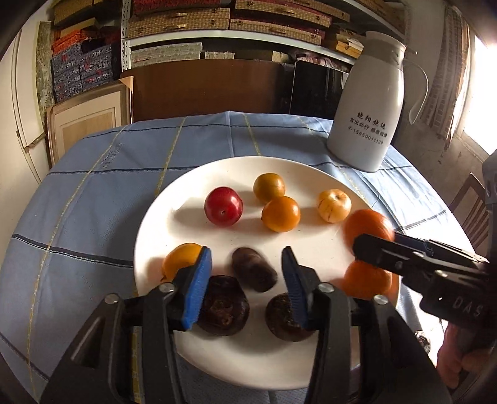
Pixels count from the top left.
<question>Which way, left or right in the camera's view, would the white jug move if kicked on the side turned away from the small orange fruit at 280,215?</question>
<answer>left</answer>
<question>Which of the white jug or the small orange fruit at 280,215 would come nearer the other if slid rightward in the camera's view?</question>
<answer>the small orange fruit</answer>
<question>Sorting the small orange fruit at 280,215 and the white jug by pixel row counted from the top, largest first, which ends up first in the list: the small orange fruit at 280,215 or the white jug?</question>
<answer>the small orange fruit</answer>
